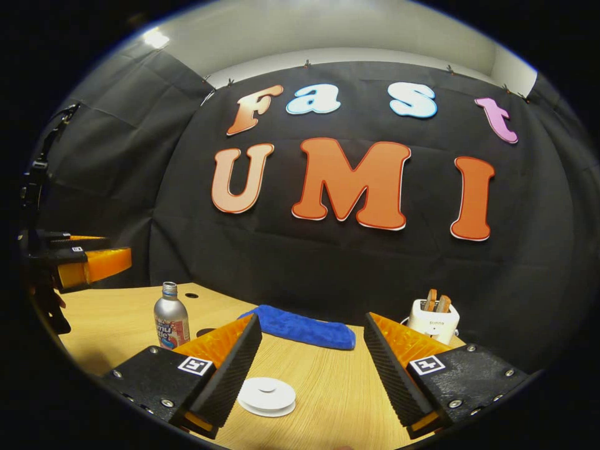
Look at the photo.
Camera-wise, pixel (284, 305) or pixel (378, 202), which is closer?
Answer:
pixel (378, 202)
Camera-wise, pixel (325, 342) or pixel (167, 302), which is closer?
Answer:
pixel (167, 302)
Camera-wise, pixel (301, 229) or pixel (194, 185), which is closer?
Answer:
pixel (301, 229)
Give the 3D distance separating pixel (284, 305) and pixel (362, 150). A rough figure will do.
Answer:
around 703 mm
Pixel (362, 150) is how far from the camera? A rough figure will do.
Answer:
around 626 mm
